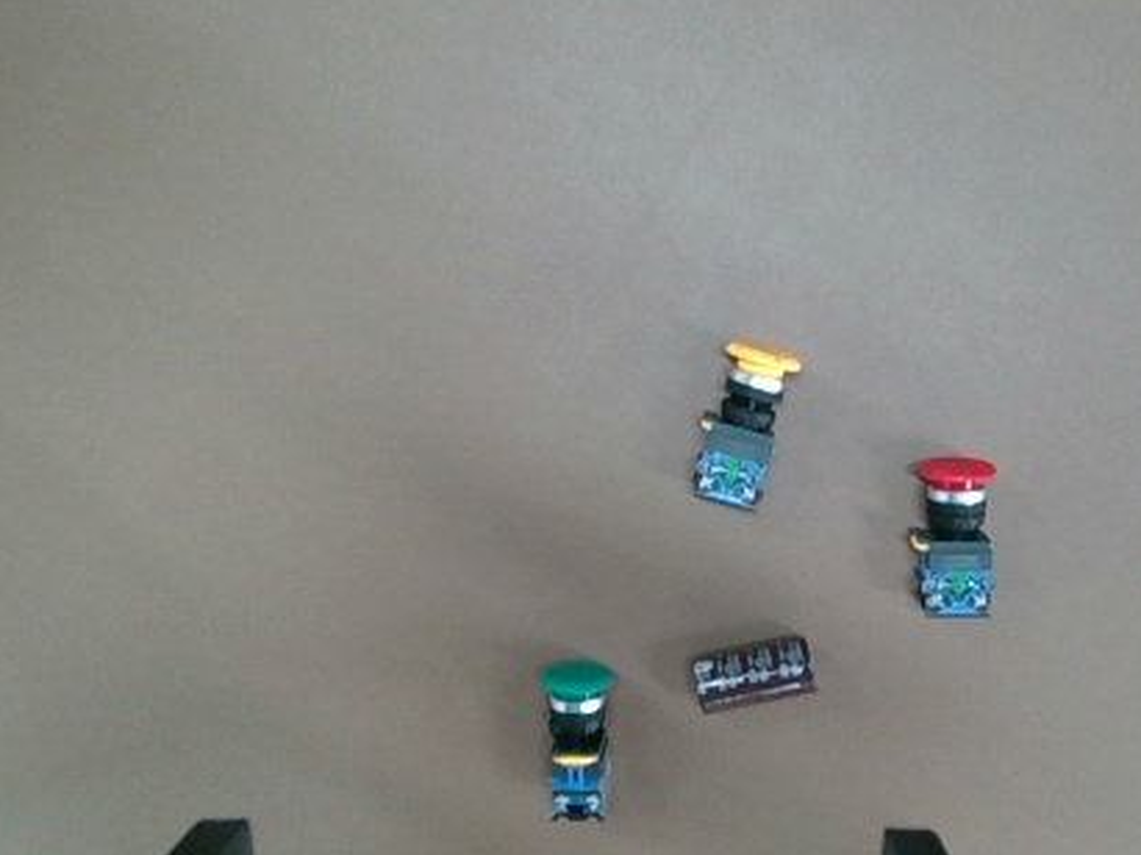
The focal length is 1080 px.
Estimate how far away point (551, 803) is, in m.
0.599
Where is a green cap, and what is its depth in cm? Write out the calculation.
Location: (576, 681)
Opposite edges: (542, 681), (614, 681)
Apparent size = 614 − 542 = 72 px
Real size ≈ 3.8 cm
Depth = focal length × real size ÷ apparent size = 1080 × 3.8 ÷ 72 = 57.0 cm
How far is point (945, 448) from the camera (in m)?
0.560
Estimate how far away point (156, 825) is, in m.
0.613
